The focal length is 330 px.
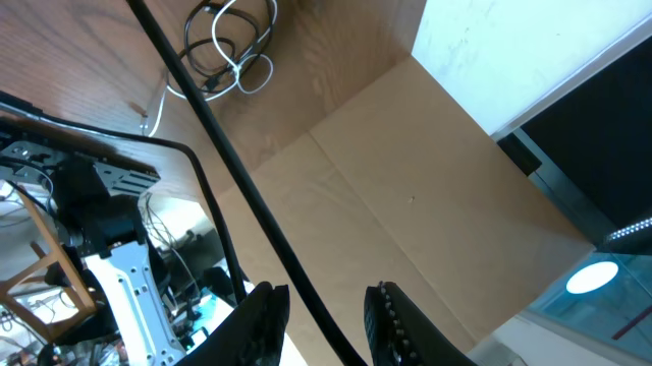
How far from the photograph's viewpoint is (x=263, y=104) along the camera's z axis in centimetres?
73.2

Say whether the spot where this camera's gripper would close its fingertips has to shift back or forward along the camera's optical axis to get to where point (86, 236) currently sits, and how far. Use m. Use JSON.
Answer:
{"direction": "forward", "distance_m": 0.326}

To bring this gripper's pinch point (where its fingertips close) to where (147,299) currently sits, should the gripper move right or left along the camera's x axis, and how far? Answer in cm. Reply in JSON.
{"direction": "left", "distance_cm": 24.4}

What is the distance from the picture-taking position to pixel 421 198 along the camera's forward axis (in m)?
0.971

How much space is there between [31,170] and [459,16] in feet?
2.786

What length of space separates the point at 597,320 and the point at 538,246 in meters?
2.769

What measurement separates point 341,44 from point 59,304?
2.410 metres

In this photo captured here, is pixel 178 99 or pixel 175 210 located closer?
pixel 178 99

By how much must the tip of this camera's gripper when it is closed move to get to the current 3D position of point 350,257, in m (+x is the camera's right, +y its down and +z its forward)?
(0.067, 0.183, 0.874)

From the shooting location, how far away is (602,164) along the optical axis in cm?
79.5

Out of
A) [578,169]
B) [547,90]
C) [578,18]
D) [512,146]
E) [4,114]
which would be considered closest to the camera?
[4,114]

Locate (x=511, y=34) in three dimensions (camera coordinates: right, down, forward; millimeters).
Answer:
(371, -303, 663)

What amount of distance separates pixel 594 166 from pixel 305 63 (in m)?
0.756

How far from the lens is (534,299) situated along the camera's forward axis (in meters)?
0.883

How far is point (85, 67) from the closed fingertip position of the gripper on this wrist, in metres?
0.449

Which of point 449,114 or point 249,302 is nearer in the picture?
point 249,302

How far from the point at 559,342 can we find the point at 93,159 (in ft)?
7.268

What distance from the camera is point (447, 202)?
957 millimetres

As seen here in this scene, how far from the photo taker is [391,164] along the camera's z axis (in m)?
1.001

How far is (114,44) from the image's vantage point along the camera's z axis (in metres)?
0.391

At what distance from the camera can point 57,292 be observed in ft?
6.420

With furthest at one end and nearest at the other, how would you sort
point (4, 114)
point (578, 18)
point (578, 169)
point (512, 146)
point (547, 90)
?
1. point (512, 146)
2. point (578, 169)
3. point (547, 90)
4. point (578, 18)
5. point (4, 114)

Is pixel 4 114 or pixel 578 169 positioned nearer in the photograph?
pixel 4 114

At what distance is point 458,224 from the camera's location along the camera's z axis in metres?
0.943

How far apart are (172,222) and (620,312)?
3704 mm

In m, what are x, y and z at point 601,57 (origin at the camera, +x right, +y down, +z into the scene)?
(0.459, -0.212, 0.551)

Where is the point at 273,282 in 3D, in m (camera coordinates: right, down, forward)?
(-0.162, 0.292, 0.979)
